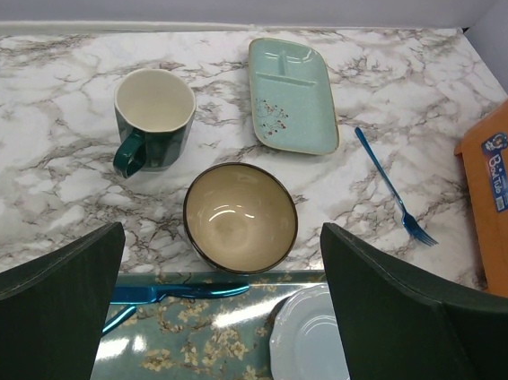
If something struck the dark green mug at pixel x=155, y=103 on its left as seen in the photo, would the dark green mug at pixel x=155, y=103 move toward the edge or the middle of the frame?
The middle

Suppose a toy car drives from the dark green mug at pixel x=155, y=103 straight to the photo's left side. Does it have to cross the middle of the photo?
No

